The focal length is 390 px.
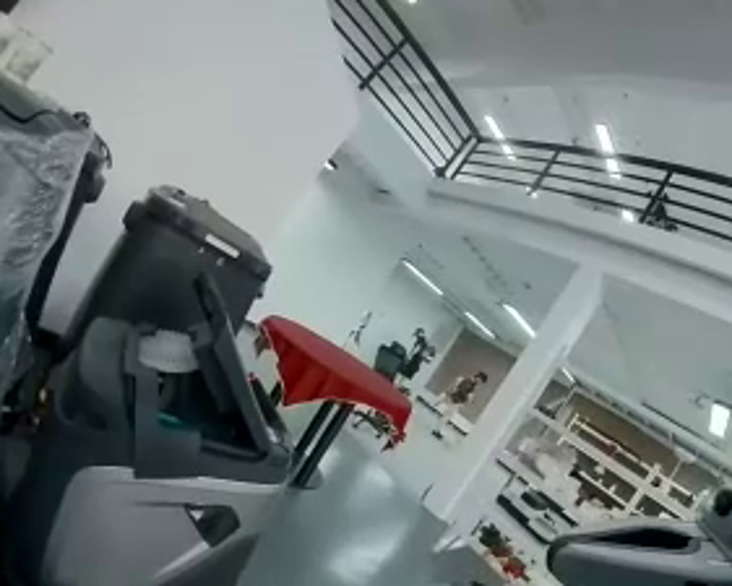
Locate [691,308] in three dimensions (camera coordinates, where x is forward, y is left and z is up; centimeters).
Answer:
(213.1, -217.7, 1.3)

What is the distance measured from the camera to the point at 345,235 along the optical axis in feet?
19.156

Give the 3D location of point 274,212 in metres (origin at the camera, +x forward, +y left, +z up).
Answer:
(2.423, 0.531, 0.472)

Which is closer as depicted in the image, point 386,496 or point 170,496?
point 170,496

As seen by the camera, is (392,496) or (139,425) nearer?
(139,425)

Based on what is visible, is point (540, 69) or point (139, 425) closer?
point (139, 425)

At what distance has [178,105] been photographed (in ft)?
6.550

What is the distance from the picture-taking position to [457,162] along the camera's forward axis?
4.990 m

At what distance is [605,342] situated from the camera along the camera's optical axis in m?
4.638

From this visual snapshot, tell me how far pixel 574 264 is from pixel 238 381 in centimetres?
299.9

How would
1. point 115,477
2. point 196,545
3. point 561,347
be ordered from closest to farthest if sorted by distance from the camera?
point 115,477
point 196,545
point 561,347

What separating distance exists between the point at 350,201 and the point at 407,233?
1.134 metres

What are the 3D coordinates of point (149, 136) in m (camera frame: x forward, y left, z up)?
(1.977, 1.080, 0.797)

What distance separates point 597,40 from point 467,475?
541.5 cm

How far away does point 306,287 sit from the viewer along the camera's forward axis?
18.967 feet

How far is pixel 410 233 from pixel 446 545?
16.026 ft

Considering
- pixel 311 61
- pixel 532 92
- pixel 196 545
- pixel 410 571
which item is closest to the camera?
pixel 196 545

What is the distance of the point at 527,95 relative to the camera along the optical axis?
6.818m

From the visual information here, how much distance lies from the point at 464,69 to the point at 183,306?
6424 millimetres

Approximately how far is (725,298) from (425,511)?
280.9 centimetres

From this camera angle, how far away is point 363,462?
3246 millimetres

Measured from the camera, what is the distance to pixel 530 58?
5145mm

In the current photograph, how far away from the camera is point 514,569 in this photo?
2.438 meters
